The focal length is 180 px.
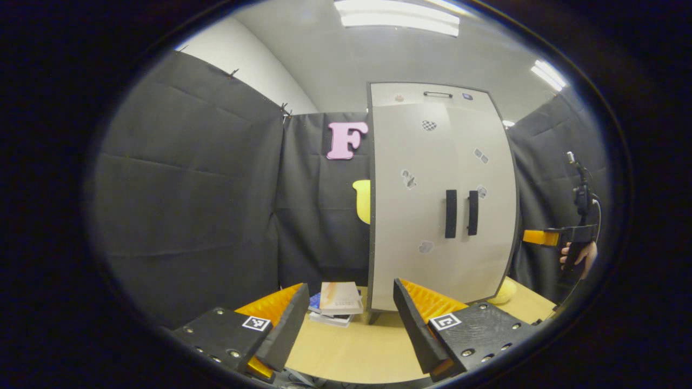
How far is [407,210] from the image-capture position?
1.517 feet

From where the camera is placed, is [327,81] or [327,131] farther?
[327,81]

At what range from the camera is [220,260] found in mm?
594

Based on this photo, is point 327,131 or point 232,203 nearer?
point 232,203

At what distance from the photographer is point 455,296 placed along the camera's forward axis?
1.295 feet

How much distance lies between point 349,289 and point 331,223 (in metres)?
0.451

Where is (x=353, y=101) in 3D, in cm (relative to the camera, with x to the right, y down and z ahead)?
(12.3, -173.4, 236.3)

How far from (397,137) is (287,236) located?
0.868 meters

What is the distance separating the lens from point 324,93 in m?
2.168

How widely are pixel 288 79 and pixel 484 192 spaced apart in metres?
2.361

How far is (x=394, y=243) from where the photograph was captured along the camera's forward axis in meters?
0.470

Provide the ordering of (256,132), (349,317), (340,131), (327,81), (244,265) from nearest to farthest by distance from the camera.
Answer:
1. (349,317)
2. (244,265)
3. (256,132)
4. (340,131)
5. (327,81)

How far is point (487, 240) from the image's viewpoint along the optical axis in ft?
1.269

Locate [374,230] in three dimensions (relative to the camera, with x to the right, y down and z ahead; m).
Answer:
(0.085, 0.113, 0.495)

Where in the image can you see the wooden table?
[351, 351]

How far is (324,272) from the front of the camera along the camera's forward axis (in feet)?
3.304

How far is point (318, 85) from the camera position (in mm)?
1964

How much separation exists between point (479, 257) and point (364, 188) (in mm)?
760
